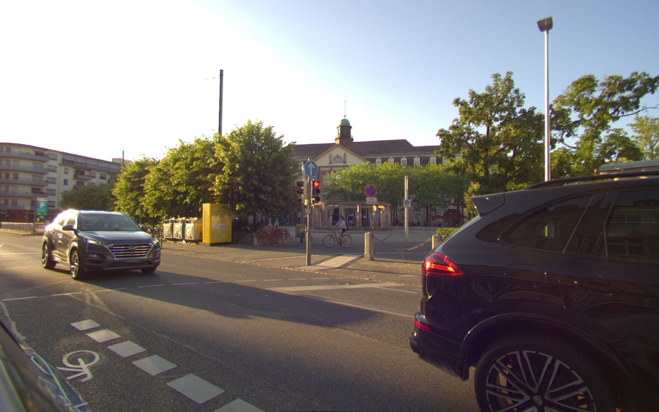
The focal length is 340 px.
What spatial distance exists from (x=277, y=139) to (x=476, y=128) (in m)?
10.8

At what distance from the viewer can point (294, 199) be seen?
2077 cm

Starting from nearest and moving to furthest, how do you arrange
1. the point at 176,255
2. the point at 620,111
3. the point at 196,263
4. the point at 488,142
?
the point at 196,263 → the point at 488,142 → the point at 176,255 → the point at 620,111

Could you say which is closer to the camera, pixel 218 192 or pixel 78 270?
pixel 78 270

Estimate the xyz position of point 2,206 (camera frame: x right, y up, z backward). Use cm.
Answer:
(-6971, -33, -7415)

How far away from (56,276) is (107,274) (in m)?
1.10

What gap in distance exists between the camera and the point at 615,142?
69.4ft

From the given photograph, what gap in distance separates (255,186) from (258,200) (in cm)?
83

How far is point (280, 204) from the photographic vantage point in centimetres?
1946

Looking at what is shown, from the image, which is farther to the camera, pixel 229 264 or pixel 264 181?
pixel 264 181

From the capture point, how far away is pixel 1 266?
10451 mm

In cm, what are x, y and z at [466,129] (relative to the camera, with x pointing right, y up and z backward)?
(655, 337, -1577)

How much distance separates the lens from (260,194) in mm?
19651

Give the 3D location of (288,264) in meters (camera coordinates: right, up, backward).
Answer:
(-1.35, -2.19, -13.03)

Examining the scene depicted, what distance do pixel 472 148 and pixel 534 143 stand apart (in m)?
2.60

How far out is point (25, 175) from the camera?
77.6 m

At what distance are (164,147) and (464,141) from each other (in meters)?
22.1

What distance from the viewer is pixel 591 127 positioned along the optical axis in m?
19.5

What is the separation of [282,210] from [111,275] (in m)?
13.3

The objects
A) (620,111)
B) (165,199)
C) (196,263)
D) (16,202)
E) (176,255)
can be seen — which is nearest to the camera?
(196,263)

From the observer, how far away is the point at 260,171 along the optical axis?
19511 mm

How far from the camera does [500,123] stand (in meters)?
14.4
